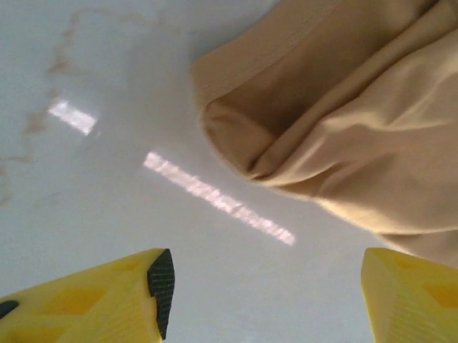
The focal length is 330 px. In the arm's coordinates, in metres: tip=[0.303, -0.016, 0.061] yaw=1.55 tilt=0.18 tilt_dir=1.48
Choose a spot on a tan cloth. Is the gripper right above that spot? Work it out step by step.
Tan cloth: at (371, 101)
Going straight down, the gripper lands at: (246, 181)
Gap right in the image ~ 0.041 m
Gap up in the image ~ 0.037 m
Image right, in the arm's axes = (cos(yaw), sin(yaw)) = (cos(1.55), sin(1.55)) = (0.021, 1.000)
Image up, in the arm's axes = (-sin(yaw), cos(yaw)) = (-1.000, 0.021)
Move = gap right * image right + gap up * image up = 0.041 * (0.021, 1.000) + 0.037 * (-1.000, 0.021) = (-0.036, 0.042) m
New position = tip + move = (0.303, -0.016) + (-0.036, 0.042) = (0.267, 0.026) m
Distance to move = sqrt((-0.036)**2 + 0.042**2) = 0.055 m
Lined up (within 0.02 m)? 0.055 >= 0.02, so no
